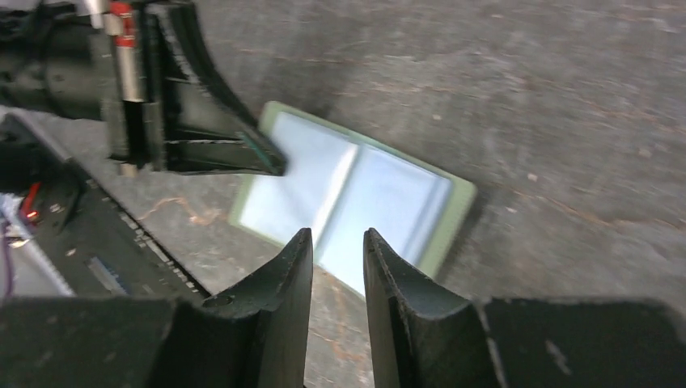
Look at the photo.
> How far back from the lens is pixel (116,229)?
37.0cm
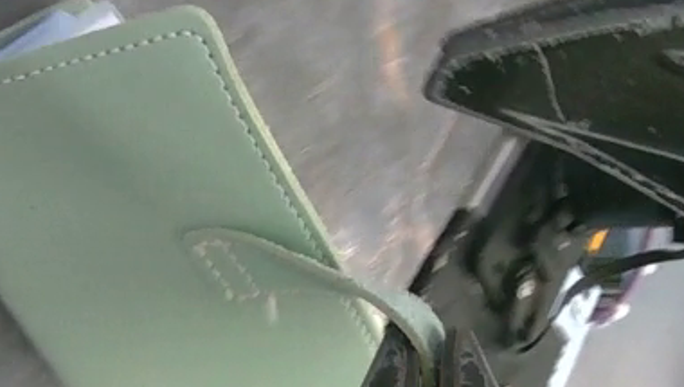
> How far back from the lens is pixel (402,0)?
34.4cm
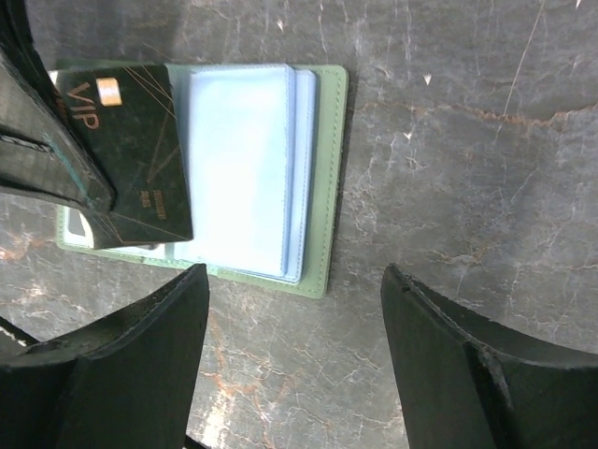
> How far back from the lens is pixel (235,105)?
18.6cm
